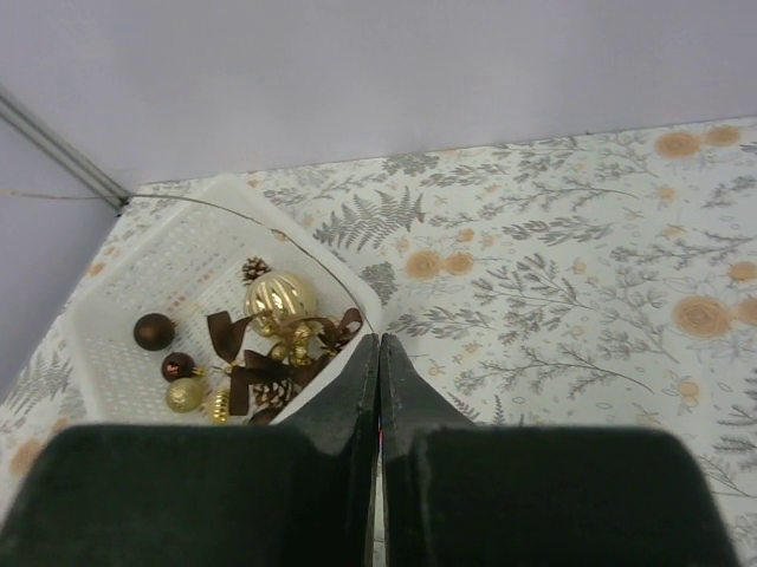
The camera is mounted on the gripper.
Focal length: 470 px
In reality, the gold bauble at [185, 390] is 36 millimetres wide.
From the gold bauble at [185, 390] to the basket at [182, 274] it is 168 millimetres.
